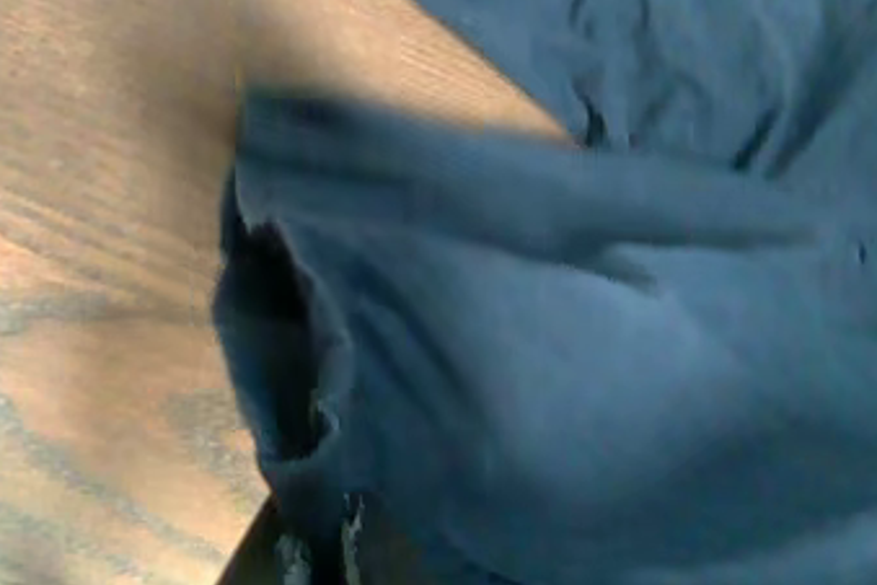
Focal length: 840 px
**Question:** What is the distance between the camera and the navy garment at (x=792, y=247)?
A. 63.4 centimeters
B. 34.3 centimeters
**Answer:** B. 34.3 centimeters

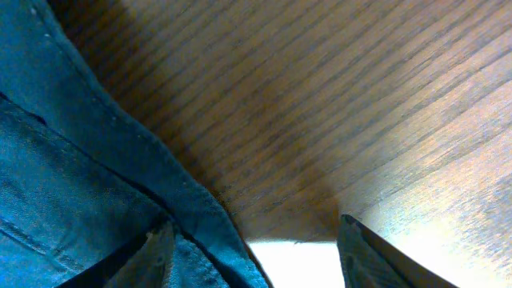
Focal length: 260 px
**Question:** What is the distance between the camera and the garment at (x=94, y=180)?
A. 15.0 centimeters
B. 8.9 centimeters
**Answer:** B. 8.9 centimeters

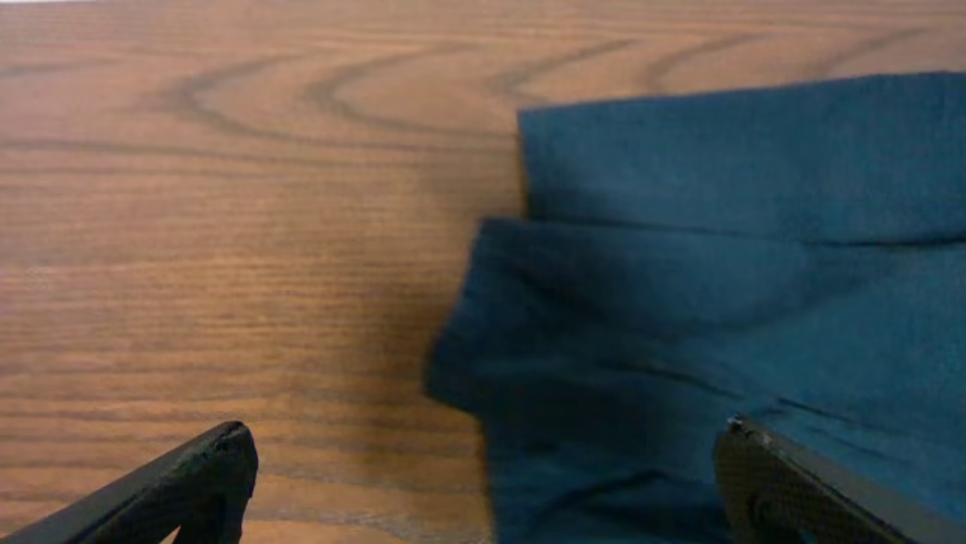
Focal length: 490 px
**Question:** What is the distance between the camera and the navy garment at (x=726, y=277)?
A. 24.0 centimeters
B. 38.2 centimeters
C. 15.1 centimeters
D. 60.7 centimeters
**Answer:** A. 24.0 centimeters

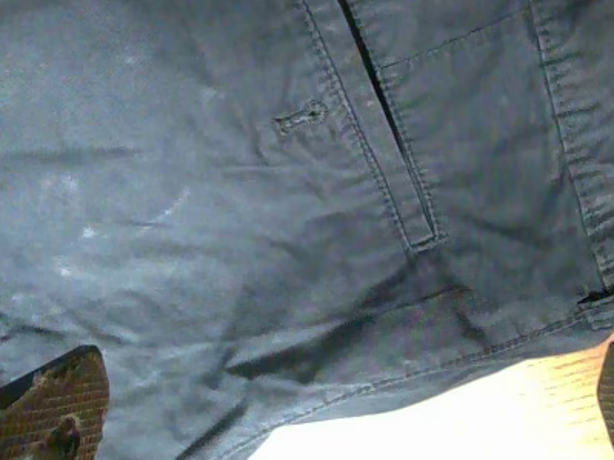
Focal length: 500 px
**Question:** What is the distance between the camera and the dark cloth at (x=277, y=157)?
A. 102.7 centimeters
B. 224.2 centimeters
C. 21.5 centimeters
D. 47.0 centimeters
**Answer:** C. 21.5 centimeters

